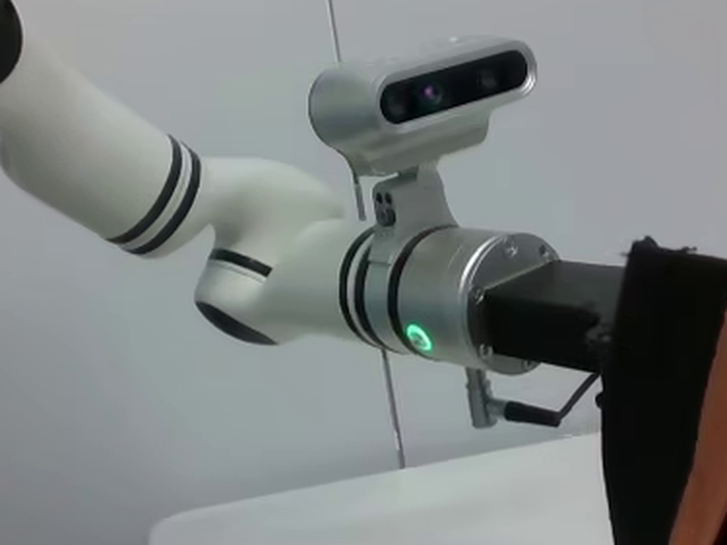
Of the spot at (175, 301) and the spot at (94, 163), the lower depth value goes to the spot at (94, 163).
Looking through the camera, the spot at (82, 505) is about 34 inches away.
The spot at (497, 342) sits 19 inches from the camera.
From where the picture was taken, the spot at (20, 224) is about 33 inches away.
